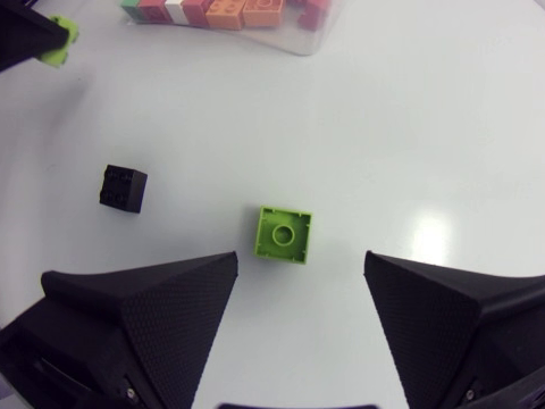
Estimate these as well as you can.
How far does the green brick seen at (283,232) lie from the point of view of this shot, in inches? The green brick seen at (283,232) sits about 6.2 inches away.
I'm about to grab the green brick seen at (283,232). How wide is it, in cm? Around 3.1 centimeters, I'd say.
